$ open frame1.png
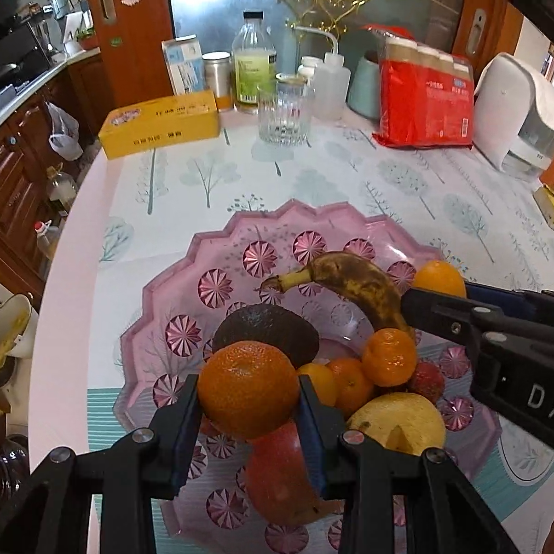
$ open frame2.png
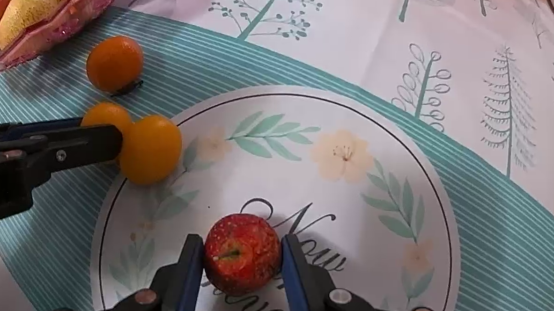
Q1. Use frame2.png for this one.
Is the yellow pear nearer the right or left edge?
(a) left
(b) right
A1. (a) left

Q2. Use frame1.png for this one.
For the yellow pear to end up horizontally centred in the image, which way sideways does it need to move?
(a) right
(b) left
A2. (b) left

